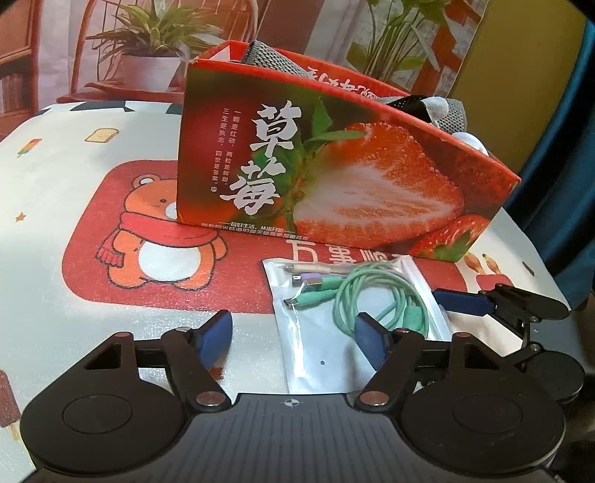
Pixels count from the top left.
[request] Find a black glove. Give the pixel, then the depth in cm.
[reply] Not found
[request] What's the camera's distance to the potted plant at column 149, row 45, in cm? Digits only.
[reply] 41.0
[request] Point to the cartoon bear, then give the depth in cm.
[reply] column 164, row 238, 19.9 cm
